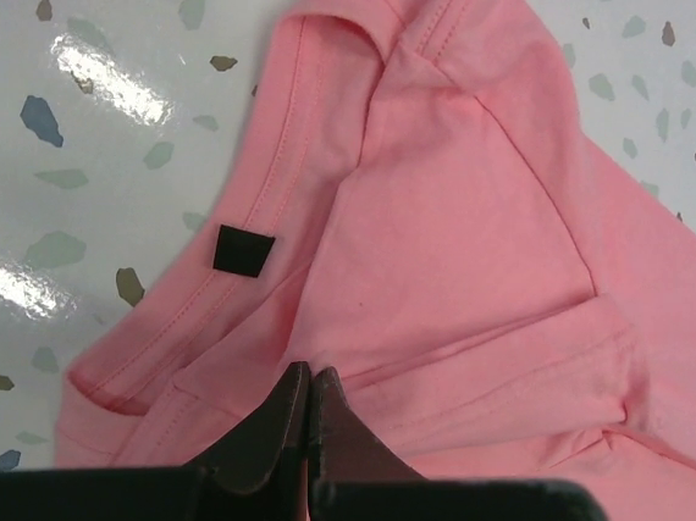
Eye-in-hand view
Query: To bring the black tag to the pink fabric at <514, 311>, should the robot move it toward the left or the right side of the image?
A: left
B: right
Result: B
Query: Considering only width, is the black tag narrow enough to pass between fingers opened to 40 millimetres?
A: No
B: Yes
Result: B
